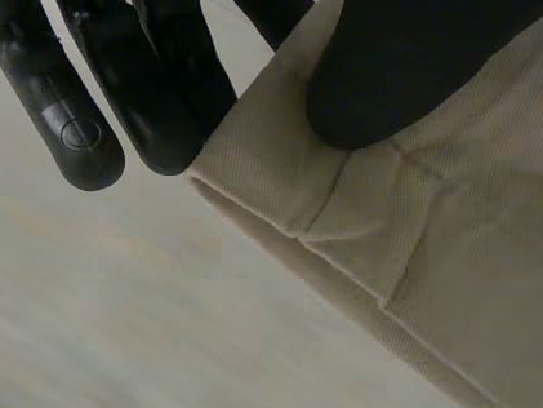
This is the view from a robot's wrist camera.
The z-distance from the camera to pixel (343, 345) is 55.9 centimeters.
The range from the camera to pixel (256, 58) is 56.3 centimeters.
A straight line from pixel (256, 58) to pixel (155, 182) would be 18.0 centimeters long.
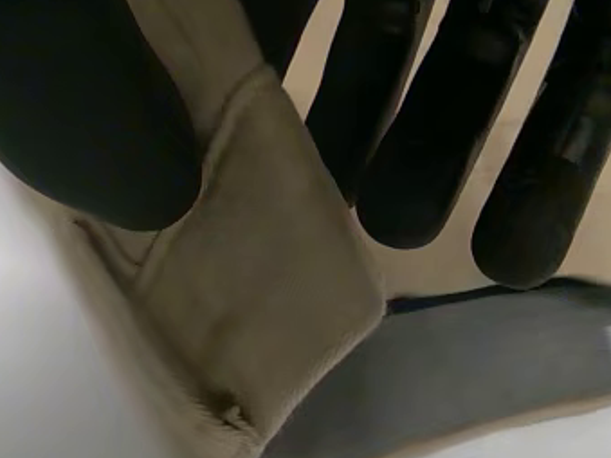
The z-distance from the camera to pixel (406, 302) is 23.3 centimeters.
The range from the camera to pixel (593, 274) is 26.8 centimeters.
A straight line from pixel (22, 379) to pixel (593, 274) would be 20.3 centimeters long.
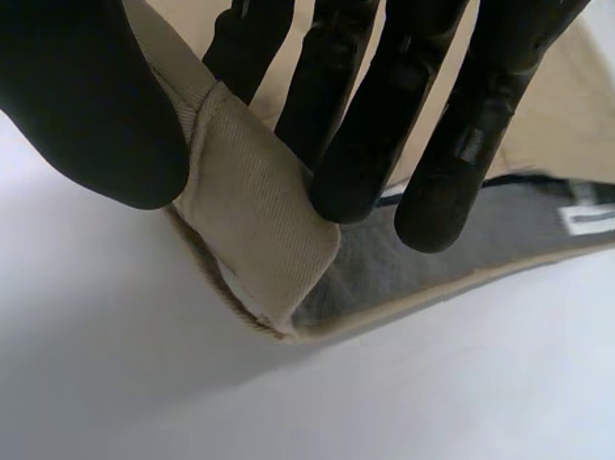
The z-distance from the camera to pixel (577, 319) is 25.5 centimeters.
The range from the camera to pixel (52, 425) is 12.8 centimeters.
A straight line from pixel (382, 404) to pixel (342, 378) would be 1.7 centimeters long.
